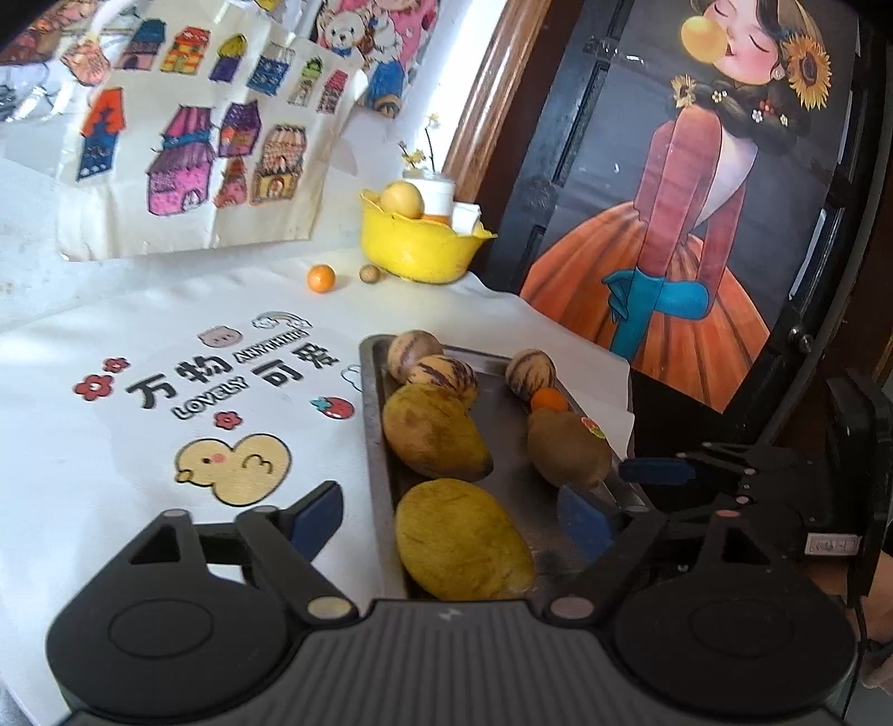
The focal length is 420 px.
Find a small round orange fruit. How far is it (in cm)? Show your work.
Pixel: (547, 396)
Endpoints: (531, 398), (566, 400)
Apparent size = √((566 - 531)² + (400 - 398)²) = 35 px
Real size ≈ 3.2 cm
Distance from the camera = focal length × real size / apparent size = 420 × 3.2 / 35 = 38.4 cm
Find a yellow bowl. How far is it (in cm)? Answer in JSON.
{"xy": [419, 251], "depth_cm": 54.6}
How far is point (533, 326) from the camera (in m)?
0.606
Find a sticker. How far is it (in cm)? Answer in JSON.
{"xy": [243, 474], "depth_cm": 20.7}
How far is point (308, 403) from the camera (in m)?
0.284
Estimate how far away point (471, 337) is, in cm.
49.4
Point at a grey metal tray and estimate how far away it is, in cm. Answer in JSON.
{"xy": [528, 497], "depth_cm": 27.3}
